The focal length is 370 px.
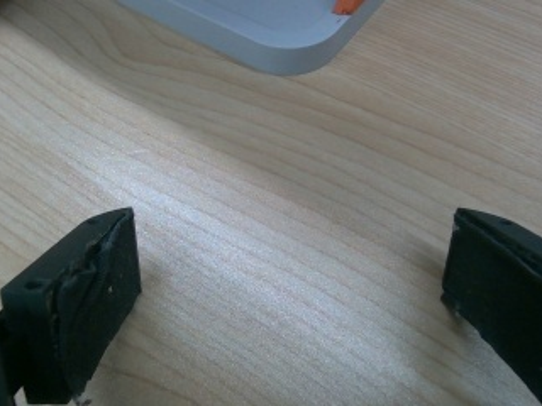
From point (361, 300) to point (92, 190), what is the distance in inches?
3.39

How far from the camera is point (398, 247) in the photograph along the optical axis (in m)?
0.106

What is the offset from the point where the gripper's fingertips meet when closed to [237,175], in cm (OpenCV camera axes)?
(-1.6, -1.5, 0.4)

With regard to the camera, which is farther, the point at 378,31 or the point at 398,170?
the point at 378,31

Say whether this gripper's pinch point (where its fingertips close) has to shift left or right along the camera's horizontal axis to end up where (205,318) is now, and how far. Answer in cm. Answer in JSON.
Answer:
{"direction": "left", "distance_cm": 2.2}

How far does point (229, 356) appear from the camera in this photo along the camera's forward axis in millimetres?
91

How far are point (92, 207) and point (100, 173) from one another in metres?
0.012

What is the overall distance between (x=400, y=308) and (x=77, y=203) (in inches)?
3.86

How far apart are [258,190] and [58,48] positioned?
10.3 cm

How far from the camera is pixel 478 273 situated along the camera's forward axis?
0.076m

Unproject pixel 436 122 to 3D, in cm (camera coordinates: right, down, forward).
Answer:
(5.7, -2.8, 12.8)

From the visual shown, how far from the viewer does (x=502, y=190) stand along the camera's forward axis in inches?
4.56

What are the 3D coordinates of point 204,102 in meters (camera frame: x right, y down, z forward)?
(-0.024, -0.036, 0.131)

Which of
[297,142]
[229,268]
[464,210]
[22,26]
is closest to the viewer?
[464,210]

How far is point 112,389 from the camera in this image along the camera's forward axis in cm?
8.7

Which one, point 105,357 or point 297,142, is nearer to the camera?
point 105,357

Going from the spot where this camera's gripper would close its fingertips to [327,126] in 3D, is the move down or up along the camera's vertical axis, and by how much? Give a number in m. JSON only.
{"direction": "up", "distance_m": 0.033}

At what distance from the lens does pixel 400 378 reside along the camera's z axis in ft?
0.295

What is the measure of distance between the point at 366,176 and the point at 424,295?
0.039m

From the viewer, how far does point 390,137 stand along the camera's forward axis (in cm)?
12.5

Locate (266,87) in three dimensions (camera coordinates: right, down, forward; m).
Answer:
(-0.002, -0.042, 0.135)

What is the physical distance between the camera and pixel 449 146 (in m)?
0.123

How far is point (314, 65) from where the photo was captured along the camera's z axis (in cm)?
13.7

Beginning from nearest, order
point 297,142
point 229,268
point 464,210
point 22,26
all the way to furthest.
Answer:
point 464,210 → point 229,268 → point 297,142 → point 22,26

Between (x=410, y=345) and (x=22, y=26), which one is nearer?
(x=410, y=345)

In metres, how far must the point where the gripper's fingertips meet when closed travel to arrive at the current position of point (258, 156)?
0.025

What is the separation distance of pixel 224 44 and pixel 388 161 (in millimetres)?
75
